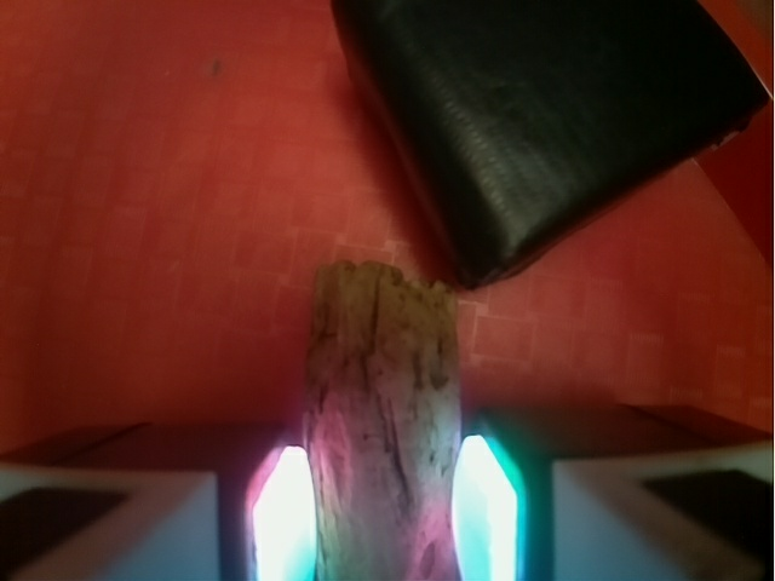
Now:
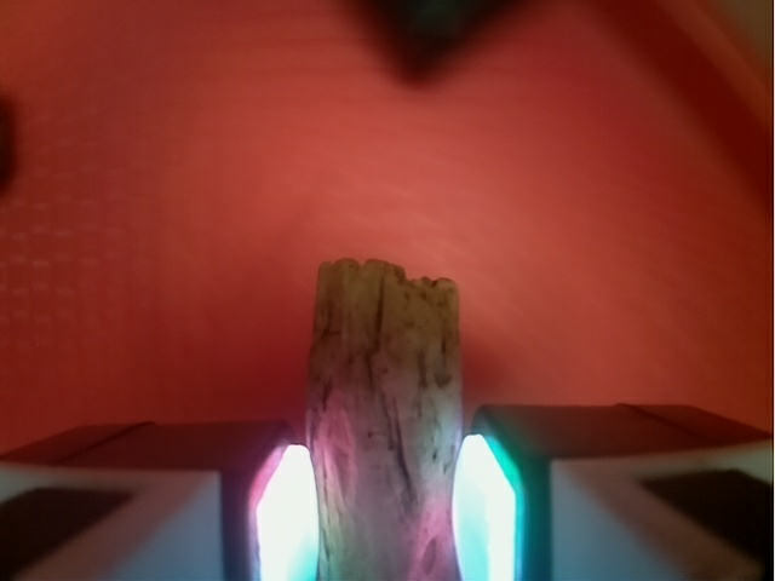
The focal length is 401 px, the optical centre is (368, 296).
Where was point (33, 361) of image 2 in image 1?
out of view
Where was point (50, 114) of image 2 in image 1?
out of view
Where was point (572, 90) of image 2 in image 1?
out of view
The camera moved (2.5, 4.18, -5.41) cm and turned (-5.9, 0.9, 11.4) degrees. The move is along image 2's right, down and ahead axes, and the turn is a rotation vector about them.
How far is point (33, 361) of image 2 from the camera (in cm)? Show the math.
Match in image 1: out of view, so can't triangulate
Depth by eye: about 11.1 cm
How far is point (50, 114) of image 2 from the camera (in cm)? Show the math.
Match in image 1: out of view, so can't triangulate
Depth by eye: about 10.8 cm
